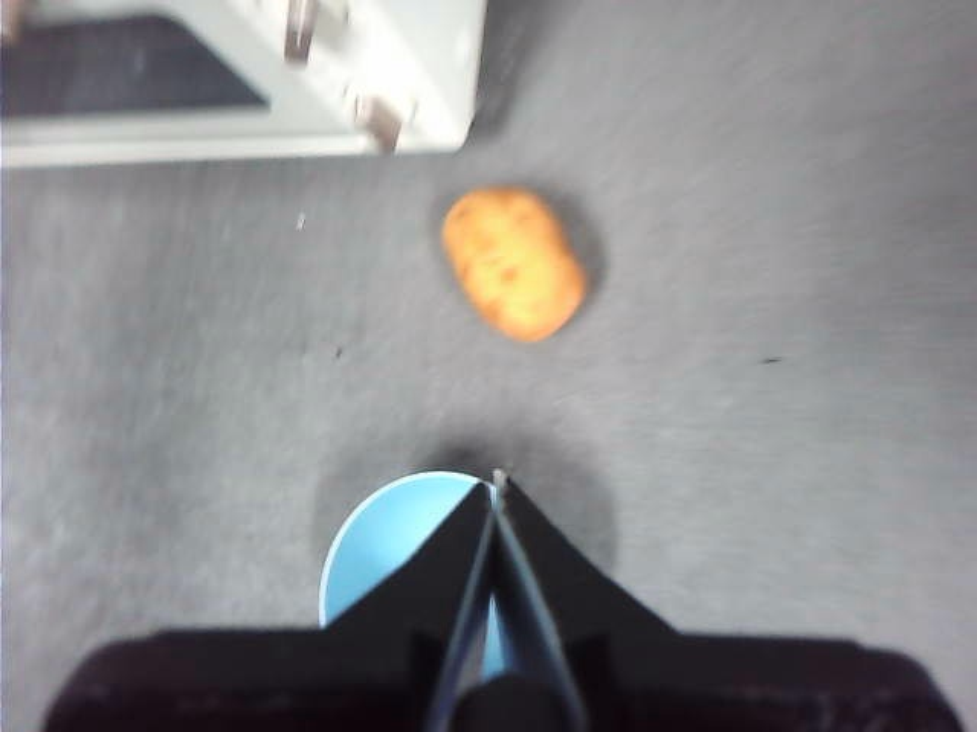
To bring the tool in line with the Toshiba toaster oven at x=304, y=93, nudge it left.
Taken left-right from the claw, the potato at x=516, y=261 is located 0.9 centimetres right.
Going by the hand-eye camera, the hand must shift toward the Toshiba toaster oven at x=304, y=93 up.
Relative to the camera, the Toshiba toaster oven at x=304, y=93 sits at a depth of 36.1 centimetres.
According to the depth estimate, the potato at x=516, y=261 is 34.5 centimetres from the camera.
